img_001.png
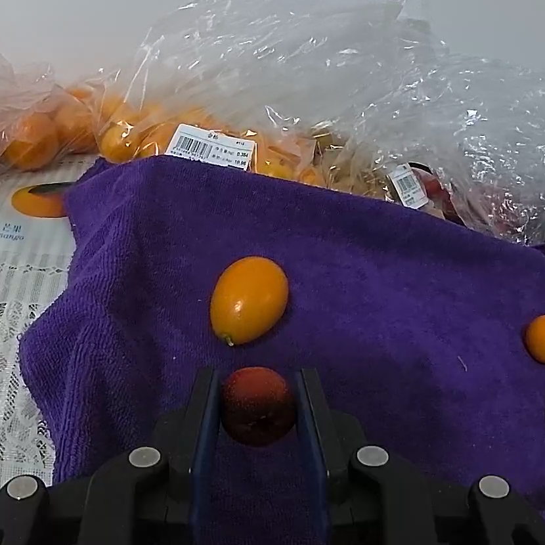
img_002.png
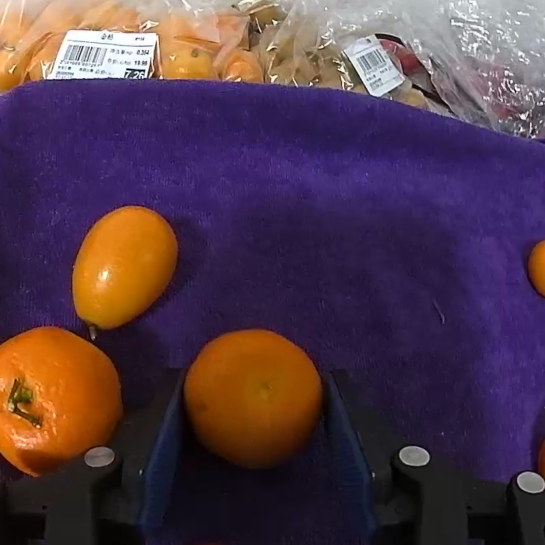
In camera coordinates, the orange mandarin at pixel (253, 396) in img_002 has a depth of 9.9 cm.
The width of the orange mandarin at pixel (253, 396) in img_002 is 3.8 cm.
